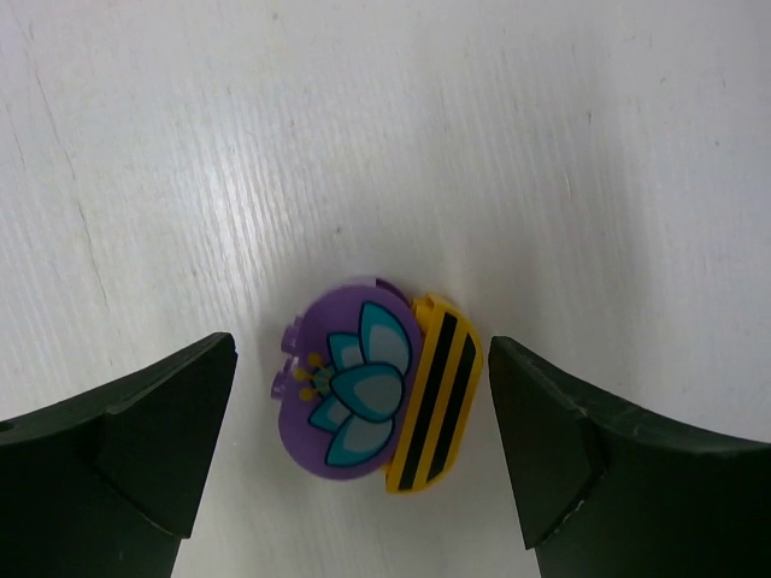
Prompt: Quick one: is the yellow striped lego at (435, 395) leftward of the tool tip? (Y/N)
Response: N

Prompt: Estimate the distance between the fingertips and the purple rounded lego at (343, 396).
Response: 0.6 inches

